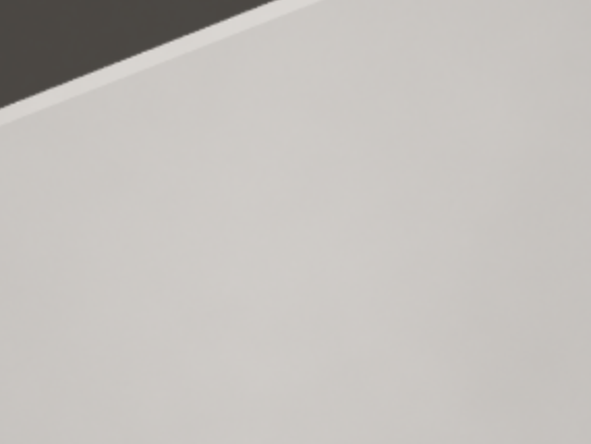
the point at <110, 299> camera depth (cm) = 12.4
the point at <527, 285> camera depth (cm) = 11.4
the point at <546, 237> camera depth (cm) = 11.1
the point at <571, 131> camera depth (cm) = 10.5
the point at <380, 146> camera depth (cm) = 10.9
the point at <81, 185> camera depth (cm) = 11.7
